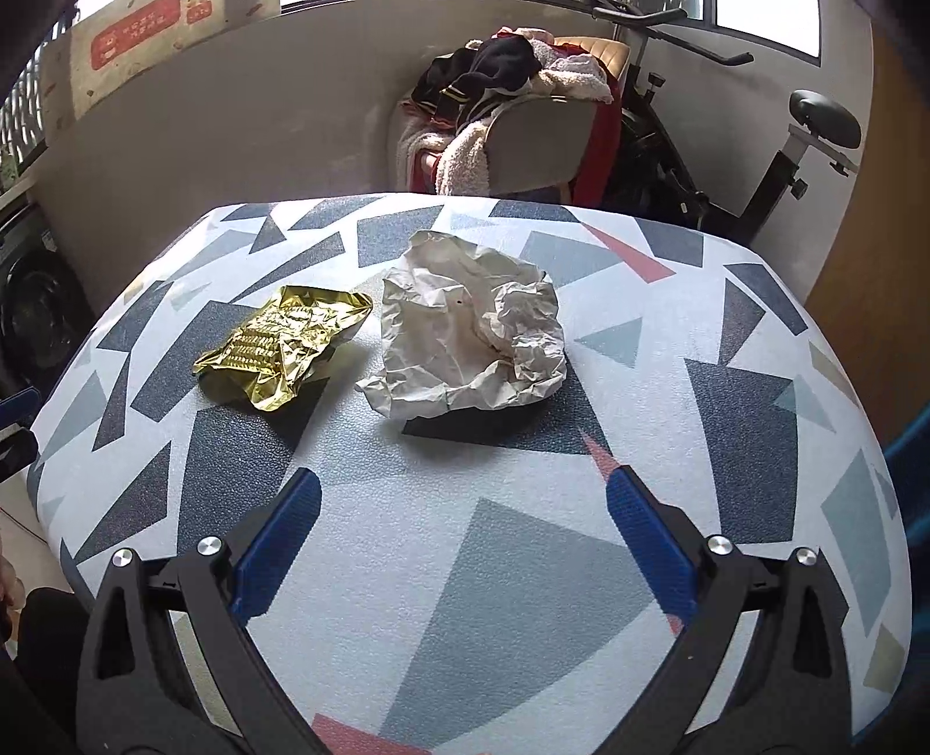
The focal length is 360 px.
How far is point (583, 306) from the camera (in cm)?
27.3
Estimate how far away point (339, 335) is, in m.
0.225
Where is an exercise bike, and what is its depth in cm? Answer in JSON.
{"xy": [650, 184], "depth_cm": 88.0}
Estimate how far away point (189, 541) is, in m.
0.149
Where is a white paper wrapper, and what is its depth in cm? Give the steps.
Pixel: (469, 326)
Opposite edges: (381, 316), (565, 364)
Apparent size = √((565 − 381)² + (364 − 316)²) = 190 px
Actual size ≈ 10.9 cm
Depth = focal length × actual size / apparent size = 360 × 10.9 / 190 = 20.7 cm
